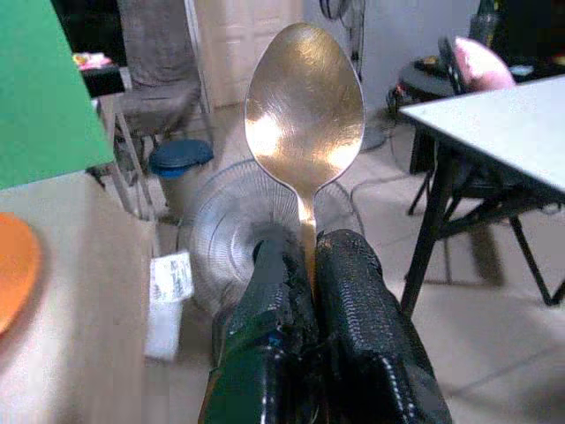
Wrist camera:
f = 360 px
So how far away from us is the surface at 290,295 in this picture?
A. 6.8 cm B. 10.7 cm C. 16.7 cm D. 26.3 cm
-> A.
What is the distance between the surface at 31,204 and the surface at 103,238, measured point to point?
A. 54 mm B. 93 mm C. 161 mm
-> B.
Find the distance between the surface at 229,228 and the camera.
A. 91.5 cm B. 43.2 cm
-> A.
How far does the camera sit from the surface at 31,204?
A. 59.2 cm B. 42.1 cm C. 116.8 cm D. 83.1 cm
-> B.
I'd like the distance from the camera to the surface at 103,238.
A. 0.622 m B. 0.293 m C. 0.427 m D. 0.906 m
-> C.
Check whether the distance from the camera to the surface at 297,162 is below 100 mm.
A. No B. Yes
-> A.
